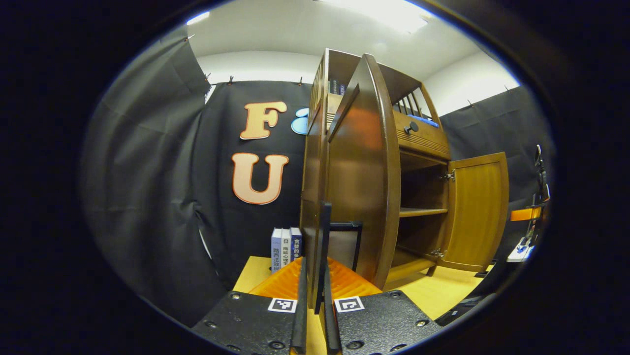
### Who's farther from the camera here, the spot at <261, 116> or the spot at <184, 126>?
The spot at <261, 116>

### I'd like to know which is nearer the camera: the spot at <279, 205> or the spot at <425, 132>.
The spot at <425, 132>

### Depth estimate for the spot at <287, 90>, please.
911 mm

